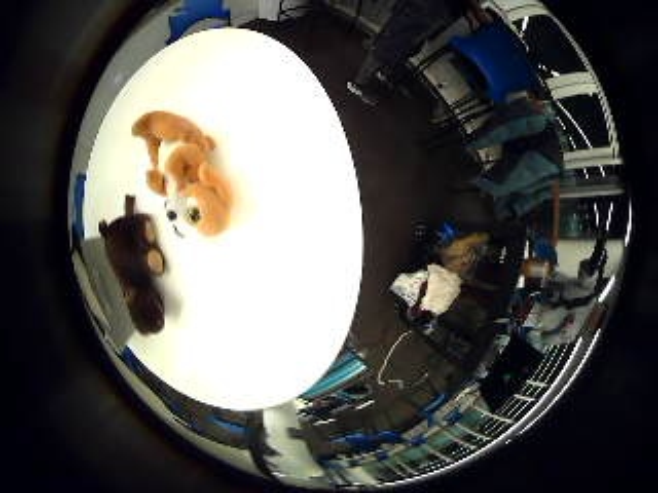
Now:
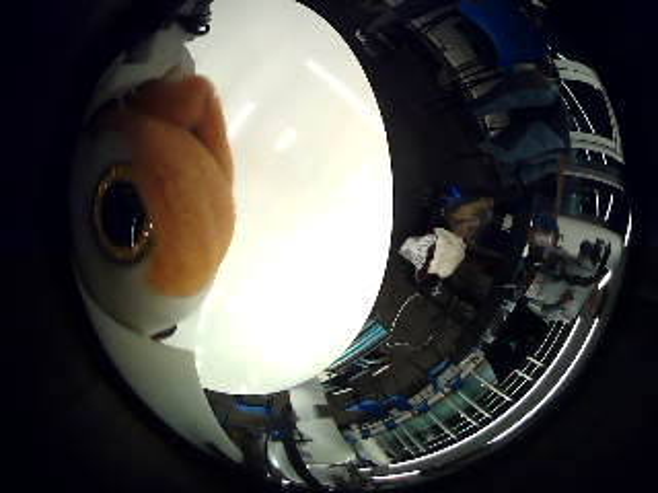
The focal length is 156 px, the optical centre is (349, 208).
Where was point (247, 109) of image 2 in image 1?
[240, 160]
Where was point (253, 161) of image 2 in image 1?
[242, 205]
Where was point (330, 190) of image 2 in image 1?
[304, 235]
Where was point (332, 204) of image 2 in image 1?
[305, 247]
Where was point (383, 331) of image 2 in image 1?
[364, 367]
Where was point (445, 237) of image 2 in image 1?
[437, 273]
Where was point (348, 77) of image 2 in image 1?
[328, 132]
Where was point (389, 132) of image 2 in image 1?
[384, 170]
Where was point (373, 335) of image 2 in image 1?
[353, 370]
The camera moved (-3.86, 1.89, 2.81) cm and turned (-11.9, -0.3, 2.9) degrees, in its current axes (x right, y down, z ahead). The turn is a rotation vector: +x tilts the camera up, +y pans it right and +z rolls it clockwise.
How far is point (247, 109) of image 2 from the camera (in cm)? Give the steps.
Same point in image 1: (240, 160)
Lens distortion: too large to triangulate
Estimated depth ≈ 14.1 cm
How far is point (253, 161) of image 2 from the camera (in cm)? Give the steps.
Same point in image 1: (242, 205)
Lens distortion: too large to triangulate
Estimated depth ≈ 15.5 cm
